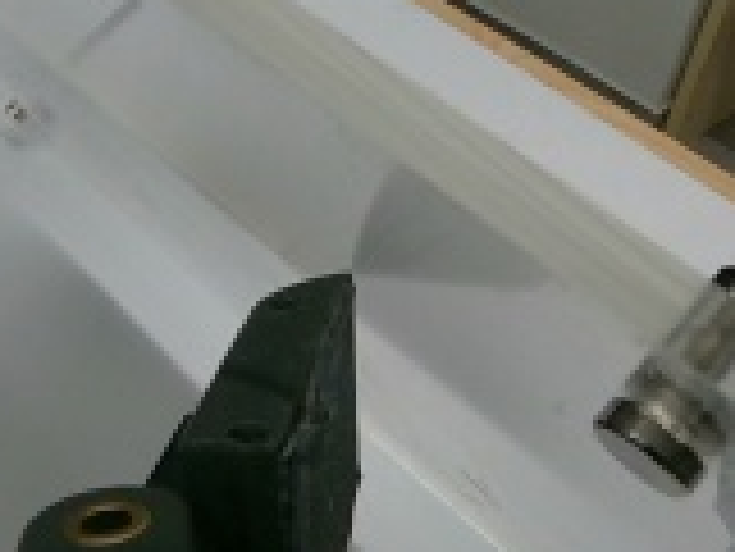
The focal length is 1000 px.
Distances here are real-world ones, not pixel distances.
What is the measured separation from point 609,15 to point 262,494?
1.596m

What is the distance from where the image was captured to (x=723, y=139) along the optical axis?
1678mm

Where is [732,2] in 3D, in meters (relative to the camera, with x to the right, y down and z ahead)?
(0.548, -0.411, 1.441)

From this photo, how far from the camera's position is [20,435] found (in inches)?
11.64

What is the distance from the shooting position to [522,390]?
0.359 ft

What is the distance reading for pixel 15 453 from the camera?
0.955 ft

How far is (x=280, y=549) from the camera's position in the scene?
0.074 meters

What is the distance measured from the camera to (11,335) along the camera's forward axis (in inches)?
12.75

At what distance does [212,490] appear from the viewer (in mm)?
74

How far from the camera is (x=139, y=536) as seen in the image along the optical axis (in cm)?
6.8

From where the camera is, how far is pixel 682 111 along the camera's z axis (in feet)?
5.087

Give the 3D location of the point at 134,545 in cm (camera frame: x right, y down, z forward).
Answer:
(-1.5, 1.8, 6.7)

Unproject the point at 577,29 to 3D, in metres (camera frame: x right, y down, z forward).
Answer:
(0.348, -0.405, 1.609)

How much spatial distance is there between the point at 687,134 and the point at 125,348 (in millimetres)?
1447
